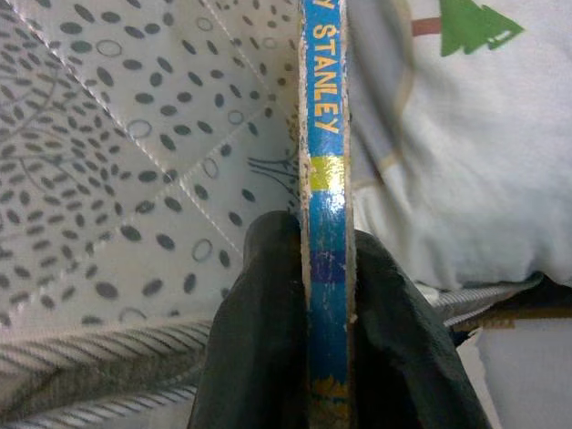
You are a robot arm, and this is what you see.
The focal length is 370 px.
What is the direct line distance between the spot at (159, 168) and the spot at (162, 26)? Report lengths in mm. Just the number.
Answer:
67
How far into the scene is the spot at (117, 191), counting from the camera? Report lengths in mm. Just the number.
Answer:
133
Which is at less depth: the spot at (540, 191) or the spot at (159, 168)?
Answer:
spot at (159, 168)
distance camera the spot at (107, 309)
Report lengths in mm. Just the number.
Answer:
120
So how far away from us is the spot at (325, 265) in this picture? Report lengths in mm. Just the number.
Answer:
63
